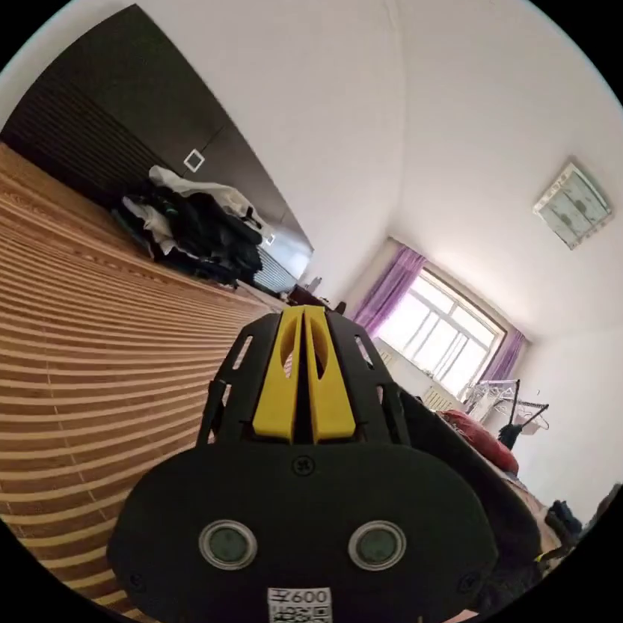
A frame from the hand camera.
Report the depth value at pixel (x=202, y=386).
Answer: 0.22 metres
Less than 8 metres from the camera: is that where pixel (x=421, y=259) is? Return a boolean.
Answer: true
What depth does the camera see pixel (x=128, y=271) at?
Answer: 0.31 metres
